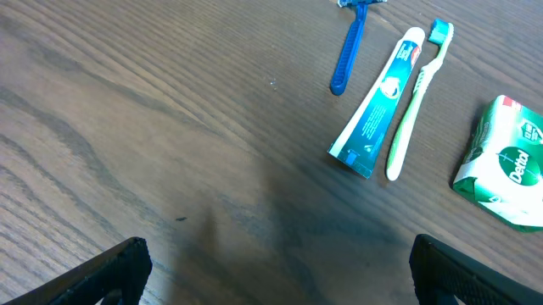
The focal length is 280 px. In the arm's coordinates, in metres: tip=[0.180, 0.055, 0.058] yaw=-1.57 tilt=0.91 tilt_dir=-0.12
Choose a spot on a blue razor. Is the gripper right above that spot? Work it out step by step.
Blue razor: at (345, 63)
Where the gripper would land: (253, 264)
Error right in the picture ≈ 0.070 m
Error up in the picture ≈ 0.154 m
Picture right, in the arm's axes = (cos(yaw), sin(yaw)) = (cos(-1.57), sin(-1.57)) = (0.001, -1.000)
Picture up, in the arm's axes = (-sin(yaw), cos(yaw)) = (1.000, 0.001)
Move = error right × picture right + error up × picture up = 0.070 × (0.001, -1.000) + 0.154 × (1.000, 0.001) = (0.154, -0.070) m
New position = tip + move = (0.180, 0.055) + (0.154, -0.070) = (0.334, -0.015) m
Length of the move = √(0.154² + (-0.070)²) = 0.169 m
Lined up (within 0.02 m)? 0.169 ≥ 0.02, so no
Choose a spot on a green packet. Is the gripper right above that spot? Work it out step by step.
Green packet: at (498, 180)
Where the gripper would land: (253, 264)
Error right in the picture ≈ 0.152 m
Error up in the picture ≈ 0.049 m
Picture right, in the arm's axes = (cos(yaw), sin(yaw)) = (cos(-1.57), sin(-1.57)) = (0.001, -1.000)
Picture up, in the arm's axes = (-sin(yaw), cos(yaw)) = (1.000, 0.001)
Move = error right × picture right + error up × picture up = 0.152 × (0.001, -1.000) + 0.049 × (1.000, 0.001) = (0.049, -0.152) m
New position = tip + move = (0.180, 0.055) + (0.049, -0.152) = (0.229, -0.097) m
Length of the move = √(0.049² + (-0.152)²) = 0.160 m
Lined up (within 0.02 m)? 0.160 ≥ 0.02, so no
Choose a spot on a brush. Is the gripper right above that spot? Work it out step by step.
Brush: at (442, 33)
Where the gripper would land: (253, 264)
Error right in the picture ≈ 0.167 m
Error up in the picture ≈ 0.199 m
Picture right, in the arm's axes = (cos(yaw), sin(yaw)) = (cos(-1.57), sin(-1.57)) = (0.001, -1.000)
Picture up, in the arm's axes = (-sin(yaw), cos(yaw)) = (1.000, 0.001)
Move = error right × picture right + error up × picture up = 0.167 × (0.001, -1.000) + 0.199 × (1.000, 0.001) = (0.199, -0.167) m
New position = tip + move = (0.180, 0.055) + (0.199, -0.167) = (0.379, -0.112) m
Length of the move = √(0.199² + (-0.167)²) = 0.260 m
Lined up (within 0.02 m)? 0.260 ≥ 0.02, so no
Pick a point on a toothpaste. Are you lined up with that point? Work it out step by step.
Toothpaste: at (355, 148)
Where the gripper would land: (253, 264)
Error right in the picture ≈ 0.066 m
Error up in the picture ≈ 0.073 m
Picture right, in the arm's axes = (cos(yaw), sin(yaw)) = (cos(-1.57), sin(-1.57)) = (0.001, -1.000)
Picture up, in the arm's axes = (-sin(yaw), cos(yaw)) = (1.000, 0.001)
Move = error right × picture right + error up × picture up = 0.066 × (0.001, -1.000) + 0.073 × (1.000, 0.001) = (0.073, -0.066) m
New position = tip + move = (0.180, 0.055) + (0.073, -0.066) = (0.253, -0.011) m
Length of the move = √(0.073² + (-0.066)²) = 0.098 m
Lined up (within 0.02 m)? 0.098 ≥ 0.02, so no
